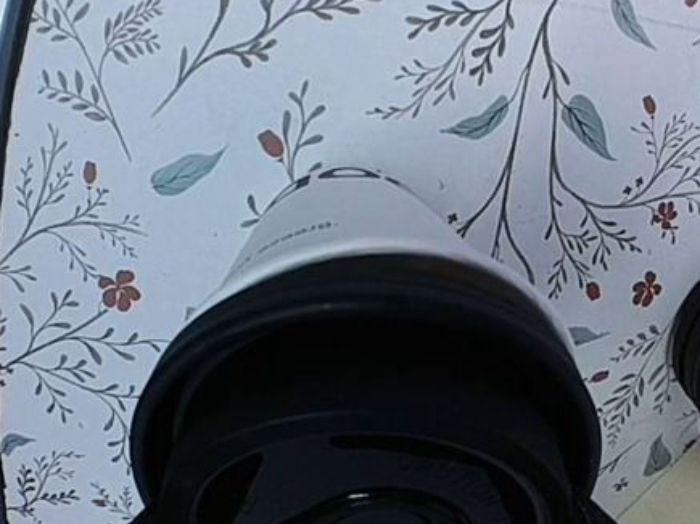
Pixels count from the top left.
Measured from the camera, the point at (567, 333) is 0.230 metres away.
The point at (226, 378) sits 0.081 metres from the camera.
The photo places the point at (557, 195) at a depth of 0.204 metres.
Of the point at (312, 386) and the point at (633, 176), the lower depth value goes to the point at (312, 386).
The depth of the point at (345, 113) is 0.187 metres.
The depth of the point at (486, 113) is 0.189 metres.
The direct distance between the point at (486, 113) and the point at (633, 176) works out to 0.070 metres.
The distance of the point at (567, 333) from the point at (312, 386) is about 0.187 metres.
